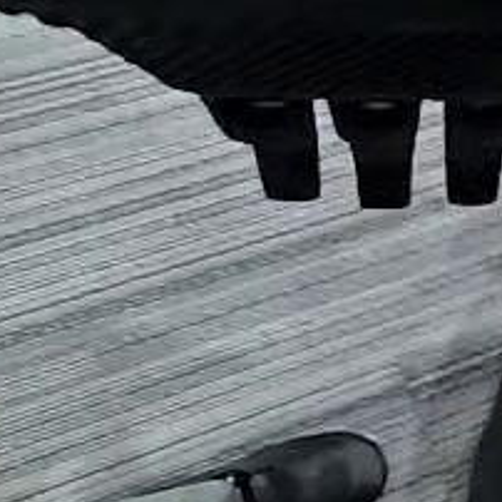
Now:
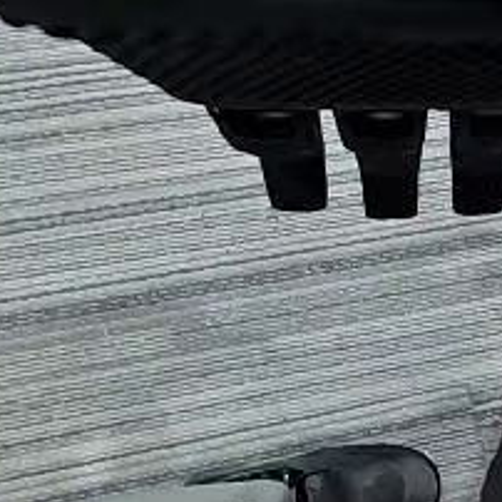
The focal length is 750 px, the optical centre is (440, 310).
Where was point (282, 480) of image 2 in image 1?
[226, 481]
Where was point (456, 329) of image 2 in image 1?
[380, 310]
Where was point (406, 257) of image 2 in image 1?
[320, 246]
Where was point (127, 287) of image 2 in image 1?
[40, 315]
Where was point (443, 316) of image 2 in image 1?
[366, 299]
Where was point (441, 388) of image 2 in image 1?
[374, 370]
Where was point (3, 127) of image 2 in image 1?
out of view
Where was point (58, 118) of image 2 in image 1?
out of view
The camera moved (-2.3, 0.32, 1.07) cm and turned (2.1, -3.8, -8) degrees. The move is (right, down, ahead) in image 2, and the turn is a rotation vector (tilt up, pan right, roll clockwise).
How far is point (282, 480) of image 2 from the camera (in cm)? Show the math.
Match in image 1: (226, 481)
Lens distortion: small
With the camera's turn undone = (226, 481) rotated by (-2.1, 3.8, 8) degrees = (254, 479)
Parallax in x = 254 − 282 = -28 px
Pixels from centre = 254 − 440 = -186 px
Depth = (focal length × move right − pixels from centre × move ahead) ÷ parallax = (750 × (-2.3) − (-186) × 1.07) ÷ (-28) = (-1725 − (-199.02)) ÷ (-28) = -1525.98 ÷ (-28) = 54.5 cm
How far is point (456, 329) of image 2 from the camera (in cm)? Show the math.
Match in image 1: (380, 310)
Lens distortion: small
With the camera's turn undone = (380, 310) rotated by (-2.1, 3.8, 8) degrees = (428, 333)
Parallax in x = 428 − 456 = -28 px
Pixels from centre = 428 − 440 = -12 px
Depth = (focal length × move right − pixels from centre × move ahead) ÷ parallax = (750 × (-2.3) − (-12) × 1.07) ÷ (-28) = (-1725 − (-12.84)) ÷ (-28) = -1712.16 ÷ (-28) = 61.1 cm
